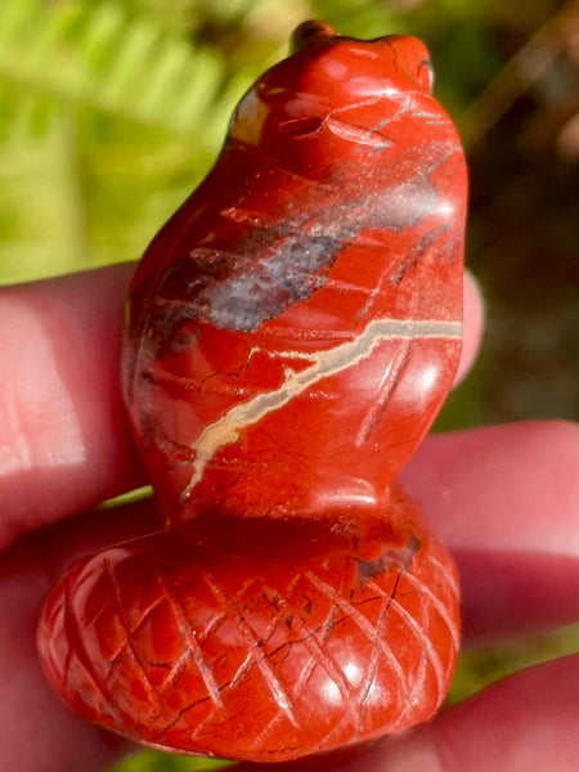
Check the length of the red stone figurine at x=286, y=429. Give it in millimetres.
50 mm
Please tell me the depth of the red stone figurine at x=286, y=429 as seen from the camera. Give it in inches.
4.1 in
